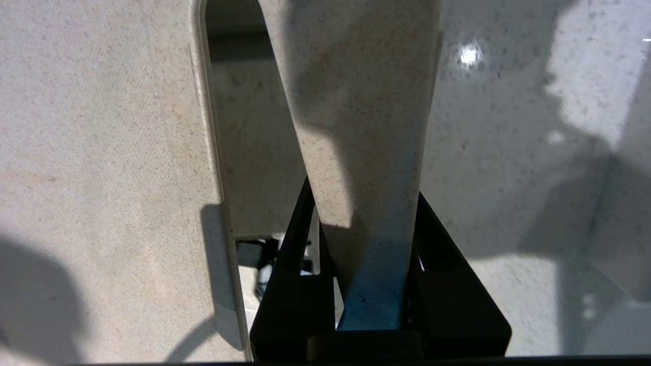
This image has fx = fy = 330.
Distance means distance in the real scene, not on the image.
pixel (462,135) → pixel (537,117) length	4.1cm
depth reading for pixel (498,127)	17.6cm
farthest of pixel (573,215) and pixel (620,105)	pixel (573,215)
